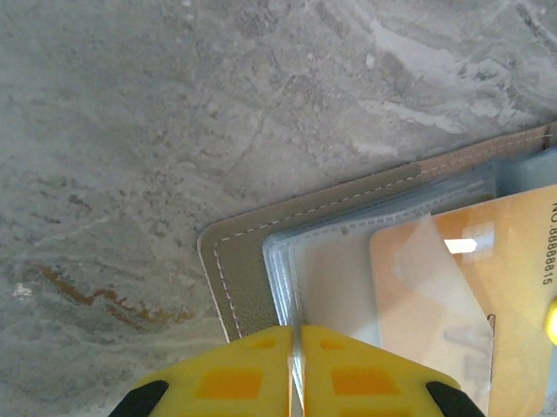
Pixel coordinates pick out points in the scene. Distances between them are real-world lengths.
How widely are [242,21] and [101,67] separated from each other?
0.03 m

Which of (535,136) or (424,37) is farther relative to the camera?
(535,136)

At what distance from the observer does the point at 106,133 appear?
7.2 cm

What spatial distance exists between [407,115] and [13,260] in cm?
9.3

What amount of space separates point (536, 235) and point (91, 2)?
0.11 m

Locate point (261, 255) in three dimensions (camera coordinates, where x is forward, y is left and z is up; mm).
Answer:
(91, 4, -12)

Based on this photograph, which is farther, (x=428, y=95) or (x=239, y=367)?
(x=428, y=95)

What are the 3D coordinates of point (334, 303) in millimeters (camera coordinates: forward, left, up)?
(91, -14, -24)

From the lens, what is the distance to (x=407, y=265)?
0.09 metres

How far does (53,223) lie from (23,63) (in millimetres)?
30

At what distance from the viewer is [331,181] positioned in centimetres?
9.0

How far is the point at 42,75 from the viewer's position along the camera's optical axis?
0.07 m

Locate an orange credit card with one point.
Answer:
(513, 253)

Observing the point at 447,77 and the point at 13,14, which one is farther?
the point at 447,77

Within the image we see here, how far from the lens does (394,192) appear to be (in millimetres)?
97

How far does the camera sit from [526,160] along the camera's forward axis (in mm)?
102

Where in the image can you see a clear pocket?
[333, 273]

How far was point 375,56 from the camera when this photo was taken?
8.4 cm

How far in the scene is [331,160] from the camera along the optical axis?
0.09 meters
